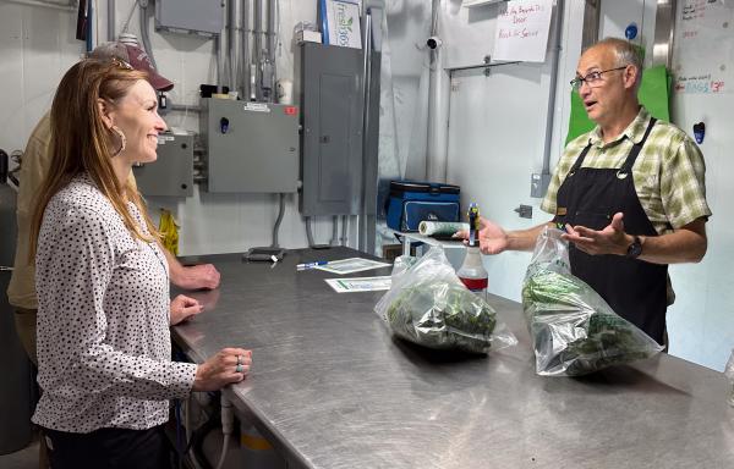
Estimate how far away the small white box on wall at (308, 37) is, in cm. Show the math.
Edges: (296, 35), (321, 36)
Physical size ≈ 14.8 cm
Apparent size = √((321 − 296)² + (36 − 35)²) = 25 px
Focal length ≈ 580 px
Depth = focal length × physical size ÷ apparent size = 580 × 14.8 ÷ 25 = 343.4 cm
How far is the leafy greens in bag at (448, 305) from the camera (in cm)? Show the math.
Edges: (396, 260), (475, 353)
Physical size ≈ 26.3 cm
Apparent size = √((475 − 396)² + (353 − 260)²) = 122 px
Depth = focal length × physical size ÷ apparent size = 580 × 26.3 ÷ 122 = 125.0 cm
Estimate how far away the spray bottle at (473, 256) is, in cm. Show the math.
Edges: (472, 203), (486, 299)
Physical size ≈ 26.0 cm
Apparent size = √((486 − 472)² + (299 − 203)²) = 97 px
Depth = focal length × physical size ÷ apparent size = 580 × 26.0 ÷ 97 = 155.5 cm
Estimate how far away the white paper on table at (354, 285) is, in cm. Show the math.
Edges: (329, 285), (391, 283)
Physical size ≈ 21.3 cm
Apparent size = √((391 − 329)² + (285 − 283)²) = 62 px
Depth = focal length × physical size ÷ apparent size = 580 × 21.3 ÷ 62 = 199.3 cm
